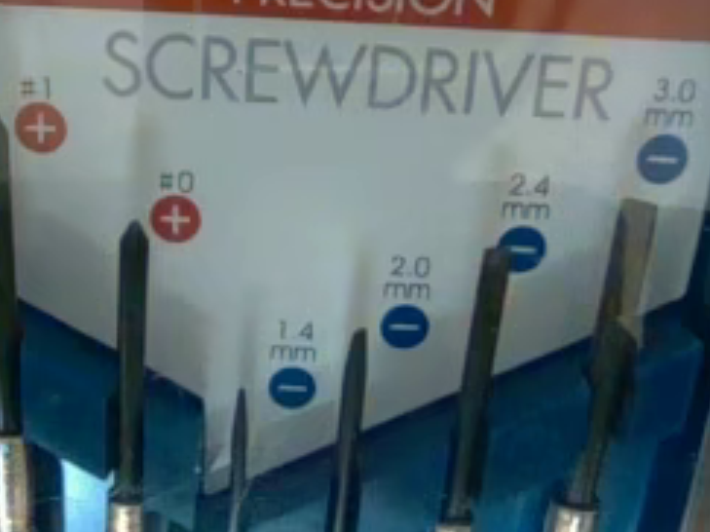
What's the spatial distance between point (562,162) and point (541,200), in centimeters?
0.4 cm
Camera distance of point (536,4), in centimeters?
7.6 cm
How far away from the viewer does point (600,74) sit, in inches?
3.1 in
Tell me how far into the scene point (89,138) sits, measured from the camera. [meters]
0.077 m
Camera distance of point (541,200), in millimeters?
82 mm
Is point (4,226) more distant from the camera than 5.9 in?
No
